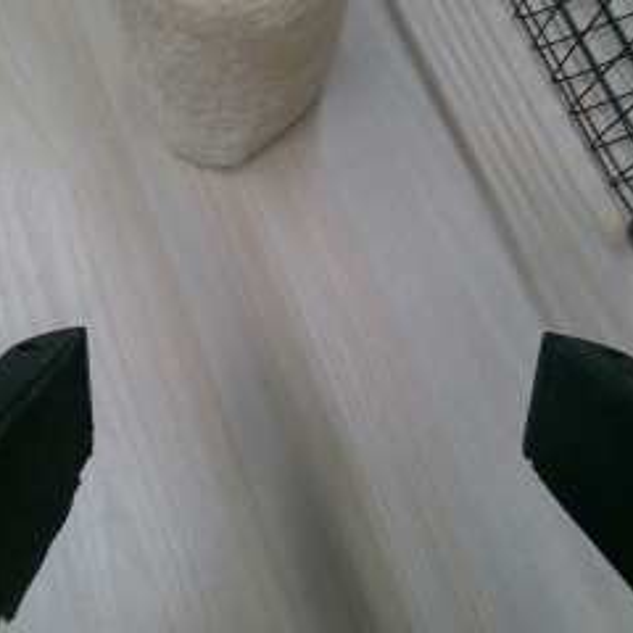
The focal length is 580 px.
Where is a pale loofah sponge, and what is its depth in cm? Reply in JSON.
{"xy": [230, 59], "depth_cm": 13.5}
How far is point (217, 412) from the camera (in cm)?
16.8
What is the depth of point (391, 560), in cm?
15.8
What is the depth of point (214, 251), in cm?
17.8
